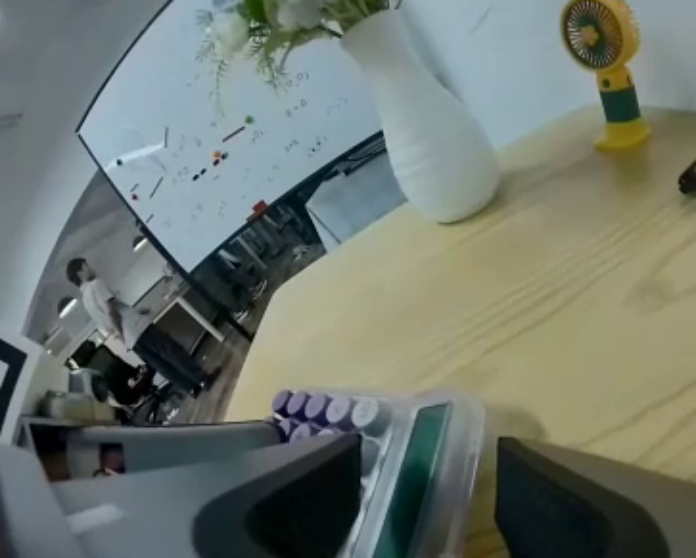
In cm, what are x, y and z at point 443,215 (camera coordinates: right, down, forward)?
(9.2, -6.4, 27.1)

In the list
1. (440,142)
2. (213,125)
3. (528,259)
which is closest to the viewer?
(528,259)

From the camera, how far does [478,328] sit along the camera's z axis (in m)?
0.159

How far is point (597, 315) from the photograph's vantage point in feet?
0.354

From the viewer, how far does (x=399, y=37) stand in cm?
20.6

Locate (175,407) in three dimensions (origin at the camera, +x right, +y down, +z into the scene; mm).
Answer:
(-1918, 1321, 2914)

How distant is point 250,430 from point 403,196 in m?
1.028

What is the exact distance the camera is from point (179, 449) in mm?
119

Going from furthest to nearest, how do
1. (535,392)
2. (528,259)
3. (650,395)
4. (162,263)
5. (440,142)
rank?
(162,263) → (440,142) → (528,259) → (535,392) → (650,395)

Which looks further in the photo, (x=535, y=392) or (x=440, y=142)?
(x=440, y=142)

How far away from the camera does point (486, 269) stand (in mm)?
193

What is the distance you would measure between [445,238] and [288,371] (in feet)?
0.645

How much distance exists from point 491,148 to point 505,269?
134 millimetres

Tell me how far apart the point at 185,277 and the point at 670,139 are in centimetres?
161.8

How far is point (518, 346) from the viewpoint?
130 mm

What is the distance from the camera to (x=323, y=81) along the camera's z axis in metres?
0.875

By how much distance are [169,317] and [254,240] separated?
1870 mm

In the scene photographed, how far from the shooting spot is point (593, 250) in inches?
5.34

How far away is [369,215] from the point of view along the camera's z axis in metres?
1.107

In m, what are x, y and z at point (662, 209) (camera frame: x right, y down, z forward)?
(0.195, -0.050, 0.114)

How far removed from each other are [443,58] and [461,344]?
0.996m

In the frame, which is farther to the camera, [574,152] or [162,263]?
[162,263]
